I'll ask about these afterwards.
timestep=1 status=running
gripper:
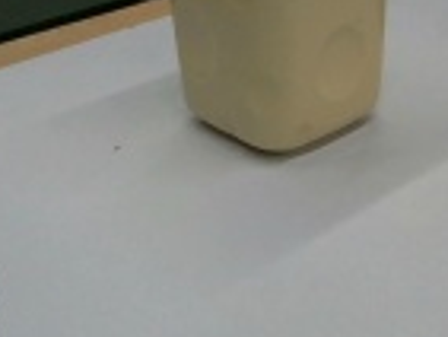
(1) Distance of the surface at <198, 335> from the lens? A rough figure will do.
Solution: about 233 millimeters
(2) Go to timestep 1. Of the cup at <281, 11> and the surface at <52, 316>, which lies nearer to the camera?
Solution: the surface at <52, 316>
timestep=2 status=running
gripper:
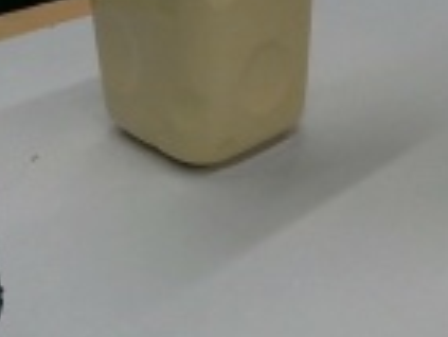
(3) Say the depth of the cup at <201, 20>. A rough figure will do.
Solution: about 283 millimeters
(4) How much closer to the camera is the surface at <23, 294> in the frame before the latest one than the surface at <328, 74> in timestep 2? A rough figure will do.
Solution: 164 millimeters
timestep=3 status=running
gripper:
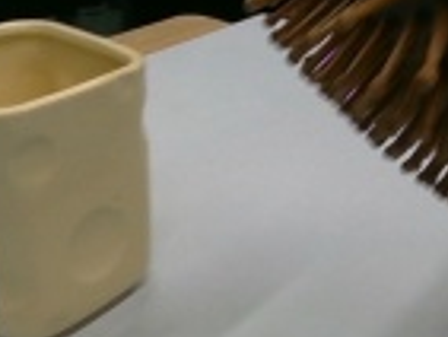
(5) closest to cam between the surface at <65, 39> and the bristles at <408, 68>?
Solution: the bristles at <408, 68>
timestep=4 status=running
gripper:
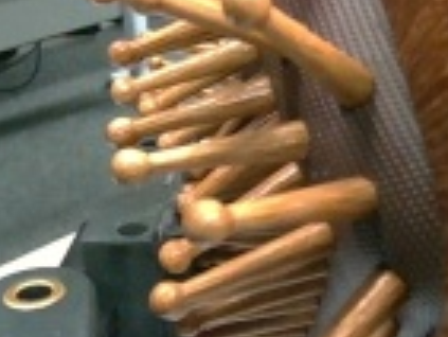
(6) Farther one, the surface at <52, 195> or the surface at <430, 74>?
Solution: the surface at <52, 195>
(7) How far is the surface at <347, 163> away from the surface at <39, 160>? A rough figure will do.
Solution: about 1768 millimeters
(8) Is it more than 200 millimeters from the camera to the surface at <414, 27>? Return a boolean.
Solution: false
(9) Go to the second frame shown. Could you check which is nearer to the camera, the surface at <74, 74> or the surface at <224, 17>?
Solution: the surface at <224, 17>
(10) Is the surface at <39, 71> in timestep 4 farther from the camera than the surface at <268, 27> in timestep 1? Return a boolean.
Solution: true
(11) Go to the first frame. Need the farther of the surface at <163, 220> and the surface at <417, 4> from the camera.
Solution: the surface at <417, 4>
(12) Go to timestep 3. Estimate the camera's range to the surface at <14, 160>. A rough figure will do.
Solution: about 245 millimeters
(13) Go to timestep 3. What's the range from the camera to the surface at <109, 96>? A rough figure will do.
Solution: about 266 millimeters
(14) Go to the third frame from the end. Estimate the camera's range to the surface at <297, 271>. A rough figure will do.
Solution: about 266 millimeters
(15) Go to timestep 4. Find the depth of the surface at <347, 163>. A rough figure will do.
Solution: about 80 millimeters
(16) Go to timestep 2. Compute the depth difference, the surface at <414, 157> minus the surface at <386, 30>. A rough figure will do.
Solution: about -146 millimeters
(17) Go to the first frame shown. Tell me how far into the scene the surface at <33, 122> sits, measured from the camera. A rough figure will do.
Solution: about 386 millimeters
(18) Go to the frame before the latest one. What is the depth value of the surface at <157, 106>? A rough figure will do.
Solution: about 510 millimeters
